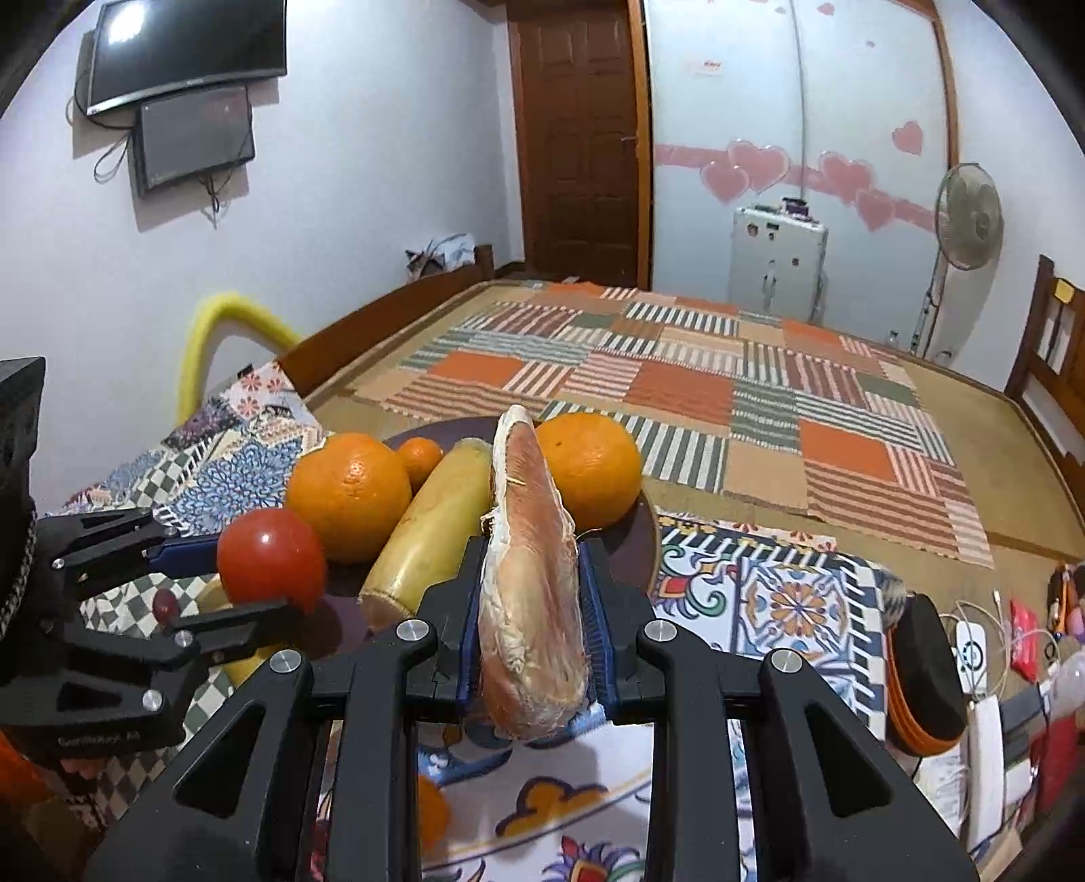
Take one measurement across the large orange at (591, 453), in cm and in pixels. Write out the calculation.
True size ≈ 5.5 cm
Edges: (575, 413), (618, 520)
Size in the image = √((618 - 575)² + (520 - 413)²) = 115 px
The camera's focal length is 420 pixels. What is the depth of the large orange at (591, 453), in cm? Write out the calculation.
Distance from the camera = focal length × true size / size in the image = 420 × 5.5 / 115 = 20.1 cm
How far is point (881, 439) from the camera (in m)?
0.548
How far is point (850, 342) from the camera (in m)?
0.881
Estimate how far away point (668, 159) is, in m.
1.489
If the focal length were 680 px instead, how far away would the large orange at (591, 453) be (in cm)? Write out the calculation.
Distance from the camera = focal length × true size / size in the image = 680 × 5.5 / 115 = 32.5 cm
